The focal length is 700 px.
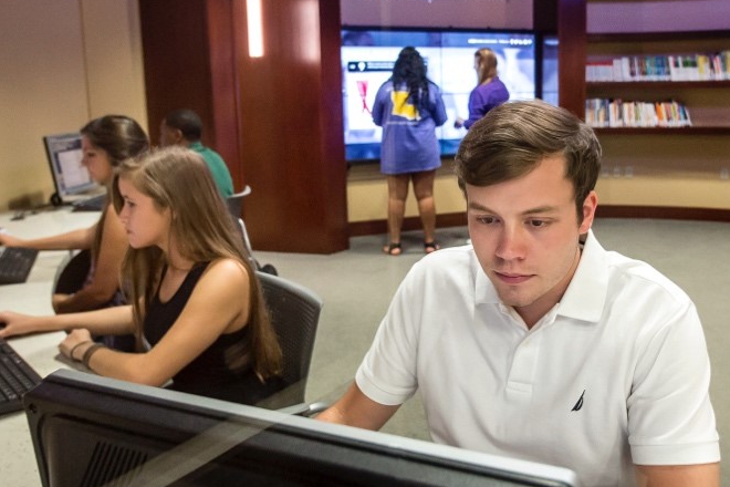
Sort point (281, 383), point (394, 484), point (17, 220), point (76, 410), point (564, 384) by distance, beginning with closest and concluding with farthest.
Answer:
point (394, 484)
point (76, 410)
point (564, 384)
point (281, 383)
point (17, 220)

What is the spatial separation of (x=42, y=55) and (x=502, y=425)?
3538 millimetres

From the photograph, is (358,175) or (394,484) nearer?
(394,484)

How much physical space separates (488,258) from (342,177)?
4.43 m

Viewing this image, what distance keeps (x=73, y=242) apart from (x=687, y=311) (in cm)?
230

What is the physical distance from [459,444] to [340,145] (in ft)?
14.3

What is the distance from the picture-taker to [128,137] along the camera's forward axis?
2771mm

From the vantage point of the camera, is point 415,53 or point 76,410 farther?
point 415,53

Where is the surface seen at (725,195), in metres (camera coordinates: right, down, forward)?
(3.45, -0.46, 6.25)

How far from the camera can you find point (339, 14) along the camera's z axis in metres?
5.28

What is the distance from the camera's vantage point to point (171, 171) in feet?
5.53

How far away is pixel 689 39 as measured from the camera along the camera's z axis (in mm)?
6165

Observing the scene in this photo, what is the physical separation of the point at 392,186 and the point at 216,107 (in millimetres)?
1589

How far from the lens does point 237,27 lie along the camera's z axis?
538 cm

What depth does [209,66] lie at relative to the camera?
440 cm

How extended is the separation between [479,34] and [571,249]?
17.4 ft

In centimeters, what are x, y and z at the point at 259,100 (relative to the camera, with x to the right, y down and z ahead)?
(-79, -112, 545)

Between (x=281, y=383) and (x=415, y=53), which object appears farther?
(x=415, y=53)

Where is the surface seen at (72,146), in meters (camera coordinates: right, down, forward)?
(-1.52, -0.53, 3.88)

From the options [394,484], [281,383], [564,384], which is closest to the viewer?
[394,484]

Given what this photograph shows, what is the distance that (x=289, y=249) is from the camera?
5640 millimetres

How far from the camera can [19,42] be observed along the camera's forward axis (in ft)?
11.8

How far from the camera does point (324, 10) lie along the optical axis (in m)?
5.20
